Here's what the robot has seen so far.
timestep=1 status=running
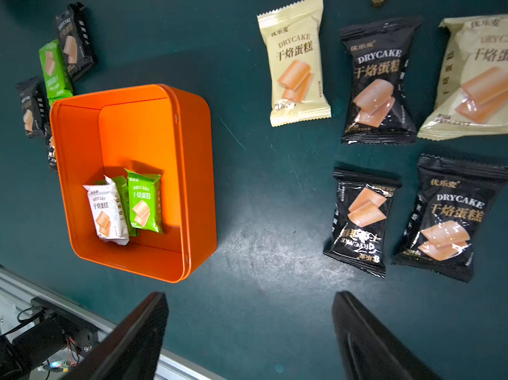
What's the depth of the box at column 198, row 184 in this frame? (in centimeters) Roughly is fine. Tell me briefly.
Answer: Roughly 22 centimeters.
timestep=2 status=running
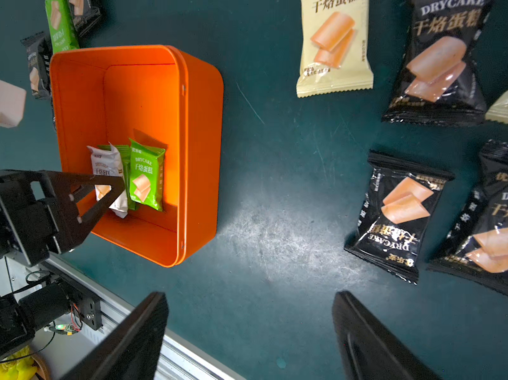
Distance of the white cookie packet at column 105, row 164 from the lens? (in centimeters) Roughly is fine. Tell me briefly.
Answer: Maybe 25 centimeters.
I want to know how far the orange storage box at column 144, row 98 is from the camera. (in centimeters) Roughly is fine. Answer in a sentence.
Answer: The camera is 25 centimeters from the orange storage box at column 144, row 98.
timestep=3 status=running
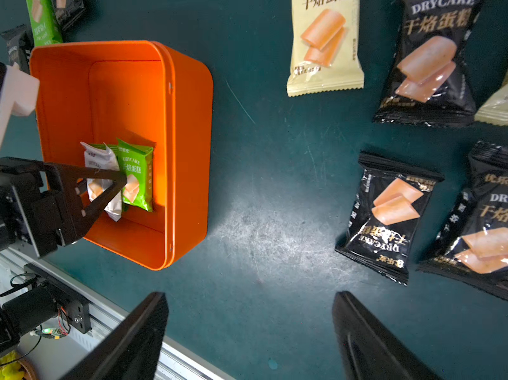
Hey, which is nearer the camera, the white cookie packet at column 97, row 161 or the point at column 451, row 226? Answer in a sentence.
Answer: The nearer one is the point at column 451, row 226.
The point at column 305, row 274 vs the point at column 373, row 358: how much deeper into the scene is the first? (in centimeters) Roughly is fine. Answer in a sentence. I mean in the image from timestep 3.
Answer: The point at column 305, row 274 sits 14 centimeters further back.
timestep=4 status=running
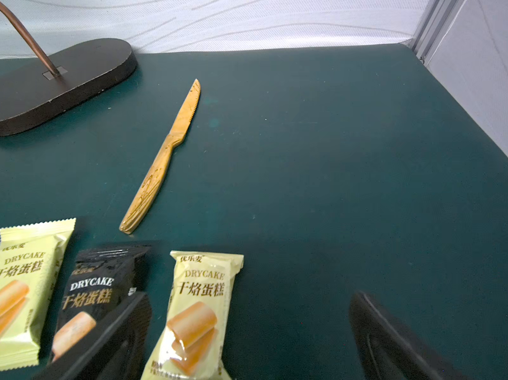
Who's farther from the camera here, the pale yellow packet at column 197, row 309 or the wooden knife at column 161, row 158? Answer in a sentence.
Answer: That's the wooden knife.
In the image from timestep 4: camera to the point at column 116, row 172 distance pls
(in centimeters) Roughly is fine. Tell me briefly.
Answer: 22 centimeters or so.
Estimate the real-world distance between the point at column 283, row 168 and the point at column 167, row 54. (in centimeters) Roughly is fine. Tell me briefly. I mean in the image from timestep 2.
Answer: Looks like 15 centimeters.
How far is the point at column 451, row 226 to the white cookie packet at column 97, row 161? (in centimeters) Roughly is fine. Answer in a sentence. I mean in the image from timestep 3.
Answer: It's about 33 centimeters.
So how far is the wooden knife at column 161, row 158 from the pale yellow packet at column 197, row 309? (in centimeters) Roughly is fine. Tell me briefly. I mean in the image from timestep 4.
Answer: Close to 15 centimeters.
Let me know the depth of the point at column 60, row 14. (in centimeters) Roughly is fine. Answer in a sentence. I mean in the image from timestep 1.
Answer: That's 28 centimeters.
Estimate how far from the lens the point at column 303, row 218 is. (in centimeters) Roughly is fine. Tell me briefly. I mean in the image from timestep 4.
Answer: Maybe 19 centimeters.
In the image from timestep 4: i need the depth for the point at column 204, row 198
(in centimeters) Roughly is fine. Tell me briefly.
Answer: Approximately 20 centimeters.
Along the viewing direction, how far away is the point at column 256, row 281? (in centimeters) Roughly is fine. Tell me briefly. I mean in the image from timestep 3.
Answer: Looks like 23 centimeters.
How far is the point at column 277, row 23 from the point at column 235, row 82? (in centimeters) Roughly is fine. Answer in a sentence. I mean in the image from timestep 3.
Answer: I'd say 6 centimeters.
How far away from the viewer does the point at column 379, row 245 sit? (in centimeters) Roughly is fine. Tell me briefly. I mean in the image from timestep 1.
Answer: Looks like 19 centimeters.
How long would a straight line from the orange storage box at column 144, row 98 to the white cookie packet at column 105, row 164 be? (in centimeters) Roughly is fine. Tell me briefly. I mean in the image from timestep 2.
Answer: approx 9 centimeters
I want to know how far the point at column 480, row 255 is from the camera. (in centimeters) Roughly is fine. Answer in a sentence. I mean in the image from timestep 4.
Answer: It's about 18 centimeters away.
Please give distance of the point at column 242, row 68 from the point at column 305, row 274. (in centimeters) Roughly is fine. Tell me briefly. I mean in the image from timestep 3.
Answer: Roughly 19 centimeters.
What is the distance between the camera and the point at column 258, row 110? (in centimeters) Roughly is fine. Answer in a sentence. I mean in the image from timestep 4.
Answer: The point at column 258, row 110 sits about 28 centimeters away.
